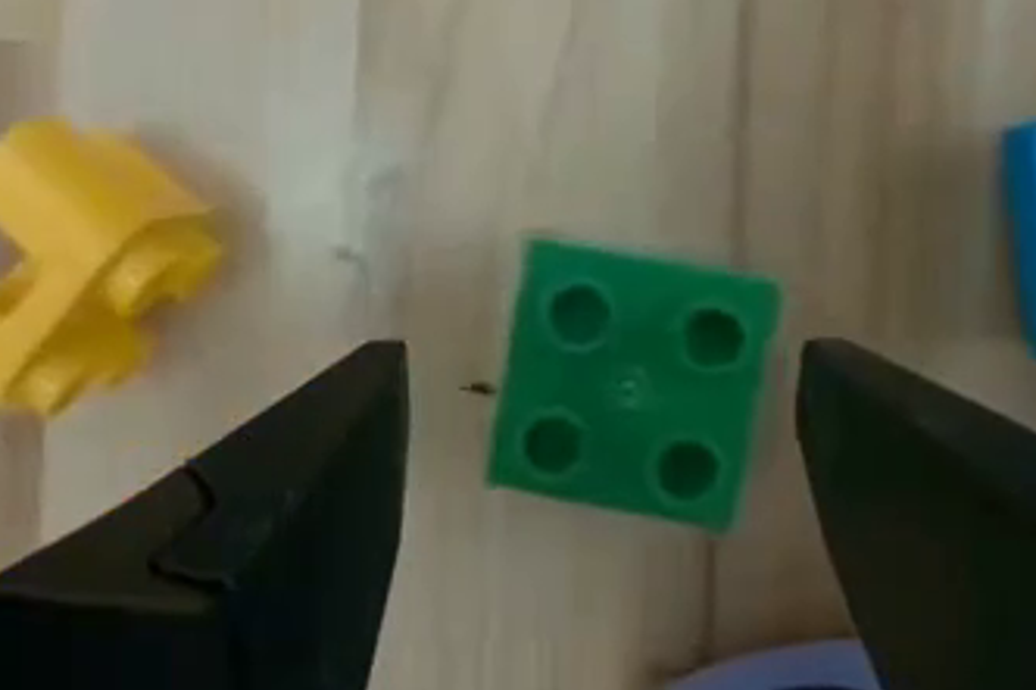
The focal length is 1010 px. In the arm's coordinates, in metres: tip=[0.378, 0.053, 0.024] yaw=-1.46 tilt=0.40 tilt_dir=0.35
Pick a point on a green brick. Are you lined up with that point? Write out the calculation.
Green brick: at (635, 382)
Spot straight below the gripper: (622, 370)
Error right in the picture ≈ 0.002 m
Error up in the picture ≈ -0.001 m
Picture right, in the arm's axes = (cos(yaw), sin(yaw)) = (cos(-1.46), sin(-1.46)) = (0.111, -0.994)
Picture up, in the arm's axes = (-sin(yaw), cos(yaw)) = (0.994, 0.111)
Move = error right * picture right + error up * picture up = 0.002 * (0.111, -0.994) + (-0.001) * (0.994, 0.111) = (-0.001, -0.002) m
New position = tip + move = (0.378, 0.053) + (-0.001, -0.002) = (0.377, 0.051) m
Distance to move = sqrt((-0.001)^2 + (-0.002)^2) = 0.002 m
Lined up (within 0.02 m)? 0.002 < 0.02, so yes
